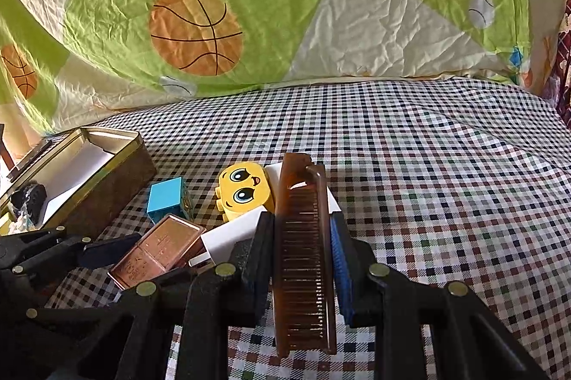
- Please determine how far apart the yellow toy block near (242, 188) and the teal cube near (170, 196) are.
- Around 6.3cm
